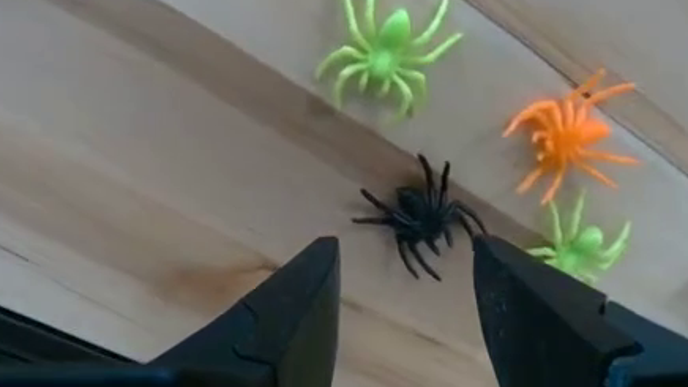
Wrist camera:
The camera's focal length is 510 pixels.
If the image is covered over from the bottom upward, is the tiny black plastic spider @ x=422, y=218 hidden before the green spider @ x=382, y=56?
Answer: Yes
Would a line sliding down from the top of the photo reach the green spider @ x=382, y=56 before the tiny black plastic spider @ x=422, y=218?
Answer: Yes
